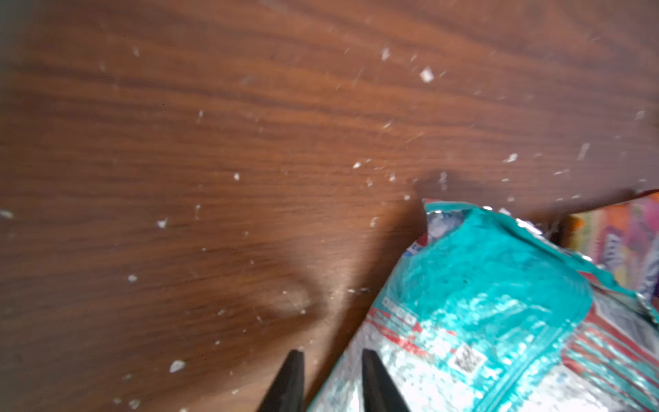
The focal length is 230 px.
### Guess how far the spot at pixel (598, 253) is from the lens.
Roughly 17.1 cm from the viewpoint.

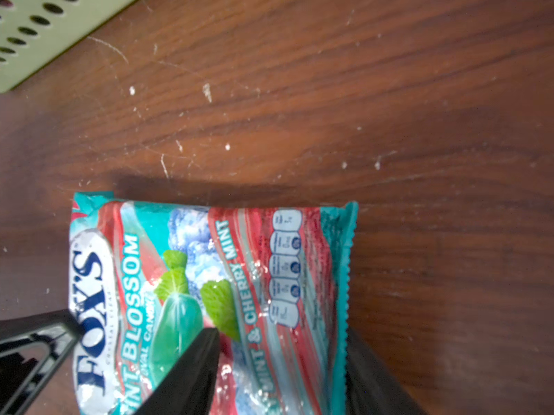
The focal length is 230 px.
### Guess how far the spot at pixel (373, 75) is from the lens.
Roughly 9.5 cm from the viewpoint.

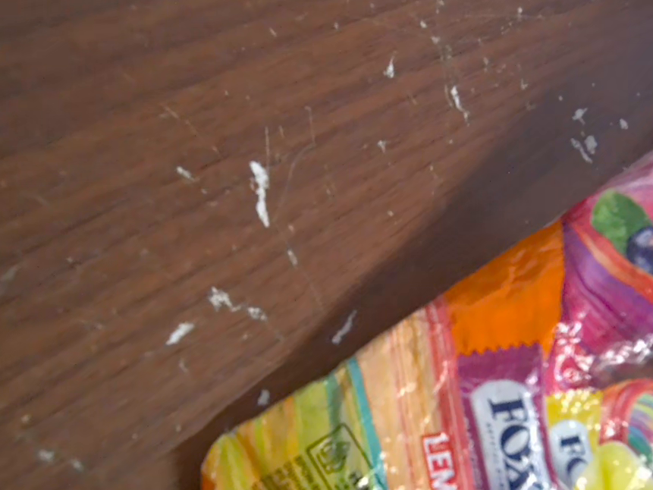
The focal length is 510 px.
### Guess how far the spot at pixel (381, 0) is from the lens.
Roughly 14.0 cm from the viewpoint.

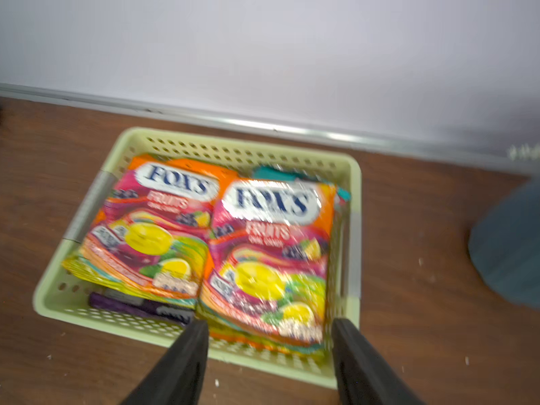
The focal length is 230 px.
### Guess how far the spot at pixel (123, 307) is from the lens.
Roughly 24.5 cm from the viewpoint.

